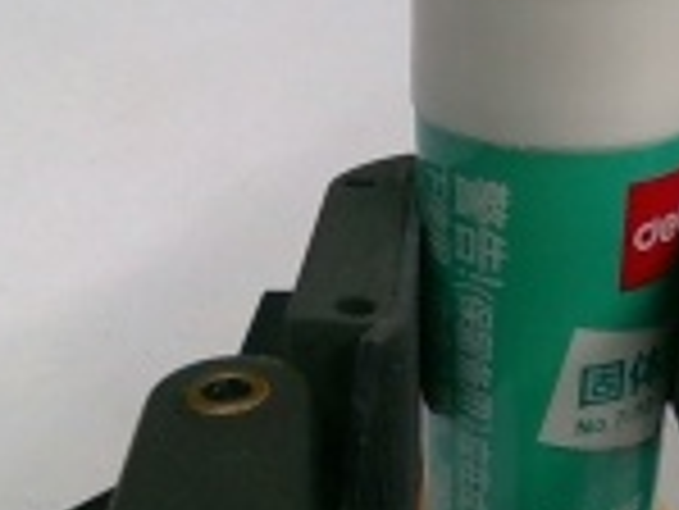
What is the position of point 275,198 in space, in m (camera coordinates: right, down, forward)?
(-0.018, -0.018, 0.308)

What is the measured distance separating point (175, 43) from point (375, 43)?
0.234 feet

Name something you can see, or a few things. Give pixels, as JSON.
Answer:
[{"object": "glue stick", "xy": [562, 257]}]

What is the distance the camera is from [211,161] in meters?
0.312

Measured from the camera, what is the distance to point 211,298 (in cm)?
28.2

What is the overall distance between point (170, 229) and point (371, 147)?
0.241 feet

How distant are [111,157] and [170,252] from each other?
1.49 inches

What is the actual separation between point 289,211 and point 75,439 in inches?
3.68

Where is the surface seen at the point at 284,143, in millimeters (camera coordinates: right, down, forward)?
(-16, -36, 322)

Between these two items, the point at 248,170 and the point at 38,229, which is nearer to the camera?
the point at 38,229

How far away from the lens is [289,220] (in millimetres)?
304

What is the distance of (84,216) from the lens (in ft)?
0.951

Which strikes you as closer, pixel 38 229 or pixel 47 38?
pixel 38 229

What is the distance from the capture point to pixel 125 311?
0.899ft

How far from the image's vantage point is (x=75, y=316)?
0.271 m

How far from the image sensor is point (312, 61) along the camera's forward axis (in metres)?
0.347

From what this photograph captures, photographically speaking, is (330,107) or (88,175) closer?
(88,175)

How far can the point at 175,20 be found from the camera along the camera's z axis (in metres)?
0.344
